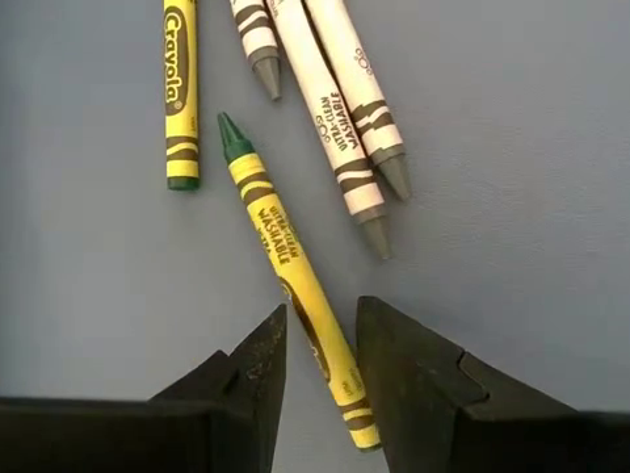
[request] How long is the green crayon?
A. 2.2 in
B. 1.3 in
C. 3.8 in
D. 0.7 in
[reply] C. 3.8 in
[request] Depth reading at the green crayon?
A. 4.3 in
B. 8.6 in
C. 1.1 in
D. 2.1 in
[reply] A. 4.3 in
